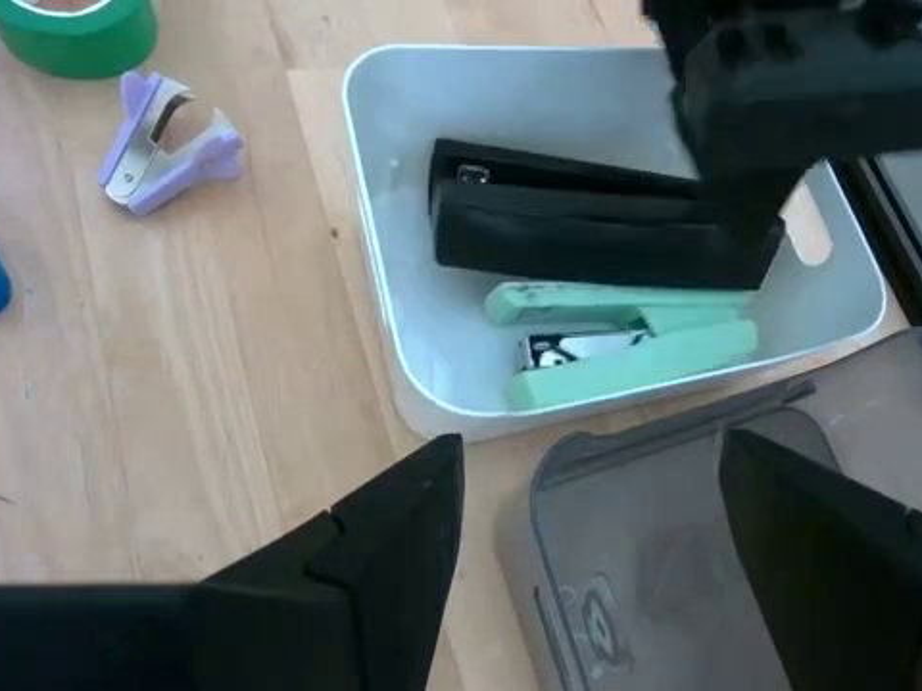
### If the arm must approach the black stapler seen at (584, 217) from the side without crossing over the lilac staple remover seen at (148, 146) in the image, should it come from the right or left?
Right.

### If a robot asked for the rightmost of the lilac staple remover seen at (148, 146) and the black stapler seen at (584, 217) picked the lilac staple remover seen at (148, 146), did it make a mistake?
Yes.

